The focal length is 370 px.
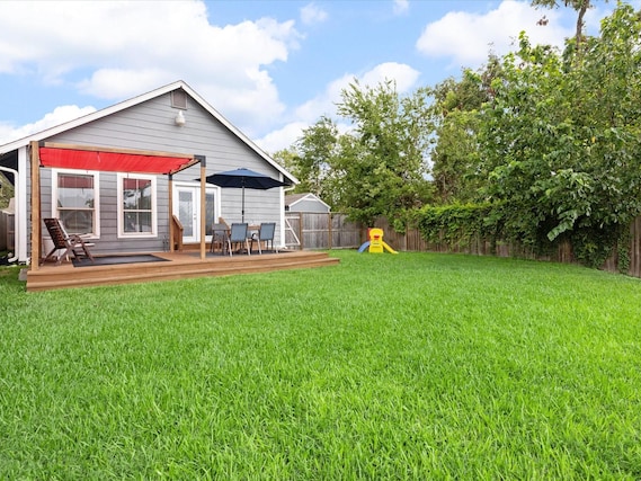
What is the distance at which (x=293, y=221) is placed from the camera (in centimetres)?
1602

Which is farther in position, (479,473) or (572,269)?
(572,269)

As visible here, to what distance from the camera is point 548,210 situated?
961 cm

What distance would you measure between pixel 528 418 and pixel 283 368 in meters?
1.54

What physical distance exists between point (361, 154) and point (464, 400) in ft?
52.6

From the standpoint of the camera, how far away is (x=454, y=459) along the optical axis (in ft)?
5.45

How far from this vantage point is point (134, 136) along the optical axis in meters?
9.78

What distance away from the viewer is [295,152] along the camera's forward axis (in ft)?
128

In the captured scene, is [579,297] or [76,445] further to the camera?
[579,297]

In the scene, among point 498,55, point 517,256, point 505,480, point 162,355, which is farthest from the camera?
point 498,55

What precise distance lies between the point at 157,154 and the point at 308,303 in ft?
14.9

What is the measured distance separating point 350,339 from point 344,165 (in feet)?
49.2

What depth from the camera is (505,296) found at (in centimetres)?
542

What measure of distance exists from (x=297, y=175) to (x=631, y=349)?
29035mm

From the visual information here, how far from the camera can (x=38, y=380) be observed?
2464 millimetres

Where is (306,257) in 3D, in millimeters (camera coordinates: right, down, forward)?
(-354, 435, 9574)

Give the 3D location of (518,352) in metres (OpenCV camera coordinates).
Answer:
(1.62, 0.91, 3.05)

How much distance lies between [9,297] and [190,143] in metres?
6.53

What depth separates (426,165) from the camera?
1774cm

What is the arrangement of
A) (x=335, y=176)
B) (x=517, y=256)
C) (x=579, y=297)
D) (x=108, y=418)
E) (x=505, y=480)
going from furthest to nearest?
1. (x=335, y=176)
2. (x=517, y=256)
3. (x=579, y=297)
4. (x=108, y=418)
5. (x=505, y=480)

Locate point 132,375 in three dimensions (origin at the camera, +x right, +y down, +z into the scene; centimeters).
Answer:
(-130, 93, 255)

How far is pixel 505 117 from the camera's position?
29.8 feet
